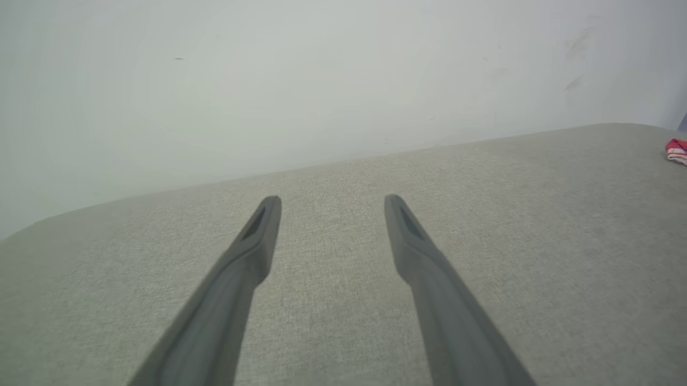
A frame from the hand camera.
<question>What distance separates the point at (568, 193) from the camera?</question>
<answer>around 275 mm</answer>
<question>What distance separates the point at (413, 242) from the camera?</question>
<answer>around 79 mm</answer>
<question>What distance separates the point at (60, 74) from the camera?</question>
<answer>around 431 mm</answer>
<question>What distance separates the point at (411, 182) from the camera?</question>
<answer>around 325 mm</answer>
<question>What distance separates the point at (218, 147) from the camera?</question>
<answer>around 543 mm</answer>
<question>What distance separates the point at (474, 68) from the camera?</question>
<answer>around 564 mm</answer>
